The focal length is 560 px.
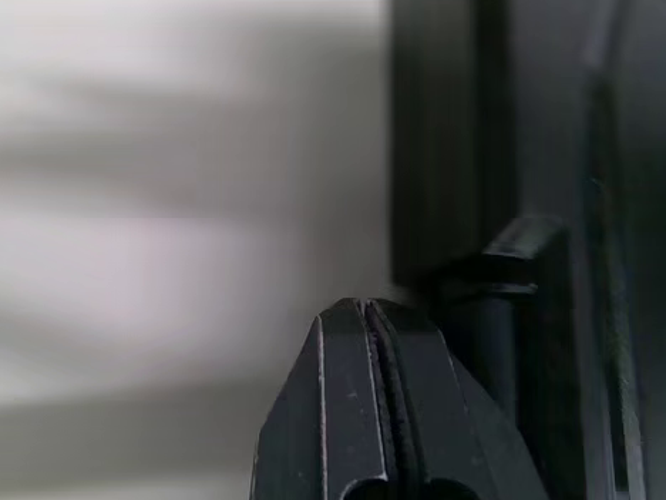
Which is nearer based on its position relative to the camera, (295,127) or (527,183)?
(527,183)

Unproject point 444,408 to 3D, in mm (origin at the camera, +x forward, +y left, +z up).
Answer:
(66, -13, -19)

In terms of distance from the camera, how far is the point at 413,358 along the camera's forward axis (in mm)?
72

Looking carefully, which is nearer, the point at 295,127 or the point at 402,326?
the point at 402,326

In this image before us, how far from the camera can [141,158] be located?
0.100 metres

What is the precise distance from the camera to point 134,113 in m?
0.102

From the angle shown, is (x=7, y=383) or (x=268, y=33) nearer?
(x=7, y=383)

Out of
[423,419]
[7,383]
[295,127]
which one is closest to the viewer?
[423,419]

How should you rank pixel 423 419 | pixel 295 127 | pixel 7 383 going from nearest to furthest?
pixel 423 419, pixel 7 383, pixel 295 127

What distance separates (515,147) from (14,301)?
8.1cm

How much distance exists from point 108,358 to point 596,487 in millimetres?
74

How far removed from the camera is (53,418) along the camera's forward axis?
0.279 feet

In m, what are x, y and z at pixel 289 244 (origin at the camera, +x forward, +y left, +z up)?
(0.105, 0.008, 0.001)

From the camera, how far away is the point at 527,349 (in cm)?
7.9

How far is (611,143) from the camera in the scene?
9.7cm

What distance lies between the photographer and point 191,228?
0.100m

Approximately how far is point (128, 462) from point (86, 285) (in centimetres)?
3.0

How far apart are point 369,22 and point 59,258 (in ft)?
0.261

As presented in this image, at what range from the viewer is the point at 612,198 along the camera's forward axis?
9.4cm

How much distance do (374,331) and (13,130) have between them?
0.235ft

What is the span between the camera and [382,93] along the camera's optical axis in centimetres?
11.9

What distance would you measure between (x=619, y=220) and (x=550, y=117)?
2.2 centimetres

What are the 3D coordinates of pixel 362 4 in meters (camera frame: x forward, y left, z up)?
(0.123, -0.006, 0.052)
